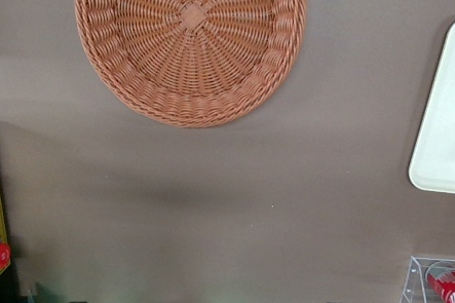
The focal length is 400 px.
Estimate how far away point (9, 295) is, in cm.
69.6
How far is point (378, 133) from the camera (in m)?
0.61
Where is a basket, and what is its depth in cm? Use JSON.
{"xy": [190, 15], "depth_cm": 54.6}
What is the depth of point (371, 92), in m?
0.59
